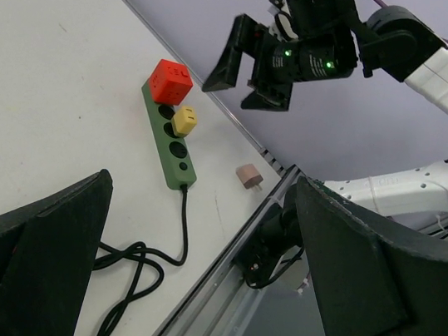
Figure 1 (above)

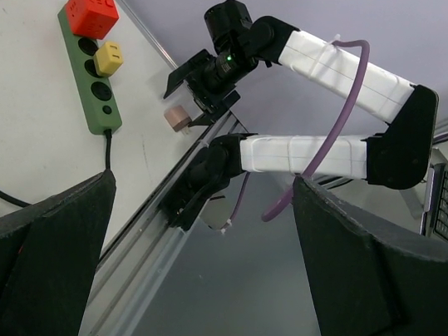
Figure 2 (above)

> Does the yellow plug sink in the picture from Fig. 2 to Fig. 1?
yes
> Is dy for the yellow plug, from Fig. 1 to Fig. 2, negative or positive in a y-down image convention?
negative
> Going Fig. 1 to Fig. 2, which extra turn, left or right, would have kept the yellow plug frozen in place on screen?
left
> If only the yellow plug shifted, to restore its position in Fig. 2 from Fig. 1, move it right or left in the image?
left
